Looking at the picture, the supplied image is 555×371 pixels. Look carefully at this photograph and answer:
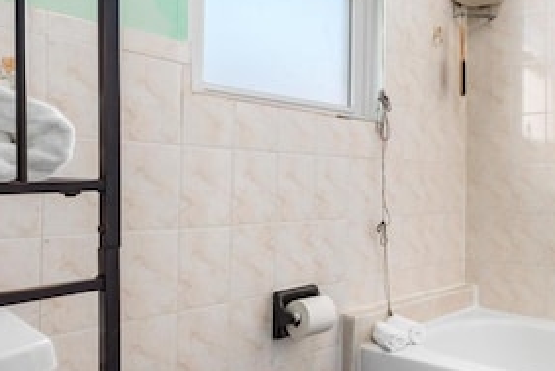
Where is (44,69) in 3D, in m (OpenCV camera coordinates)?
(-0.49, -0.25, 1.43)

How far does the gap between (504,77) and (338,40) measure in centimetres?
77

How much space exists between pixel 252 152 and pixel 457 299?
1.20m

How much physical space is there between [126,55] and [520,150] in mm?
1590

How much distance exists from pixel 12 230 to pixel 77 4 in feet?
1.70

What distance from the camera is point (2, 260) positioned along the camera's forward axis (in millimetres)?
1388

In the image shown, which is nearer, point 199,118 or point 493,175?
point 199,118

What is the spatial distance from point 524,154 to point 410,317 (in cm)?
82

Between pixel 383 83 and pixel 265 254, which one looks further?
pixel 383 83

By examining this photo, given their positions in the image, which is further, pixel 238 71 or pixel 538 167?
pixel 538 167

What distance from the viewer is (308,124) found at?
6.38ft

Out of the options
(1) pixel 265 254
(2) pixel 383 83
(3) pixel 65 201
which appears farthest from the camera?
(2) pixel 383 83

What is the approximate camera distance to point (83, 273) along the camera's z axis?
4.89 ft

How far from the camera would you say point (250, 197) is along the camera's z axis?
180 centimetres

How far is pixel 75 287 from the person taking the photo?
0.77 meters

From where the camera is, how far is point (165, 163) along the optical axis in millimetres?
1624

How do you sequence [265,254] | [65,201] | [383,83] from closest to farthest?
[65,201], [265,254], [383,83]

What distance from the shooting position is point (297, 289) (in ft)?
6.17

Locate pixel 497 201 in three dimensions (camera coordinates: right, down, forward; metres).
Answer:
(0.94, 0.07, 2.46)

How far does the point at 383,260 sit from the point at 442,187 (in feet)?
1.57

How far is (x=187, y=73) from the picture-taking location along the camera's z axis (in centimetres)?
166

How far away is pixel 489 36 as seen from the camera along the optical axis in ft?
8.14

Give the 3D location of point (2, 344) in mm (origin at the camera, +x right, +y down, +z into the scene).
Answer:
(-320, 191, 807)
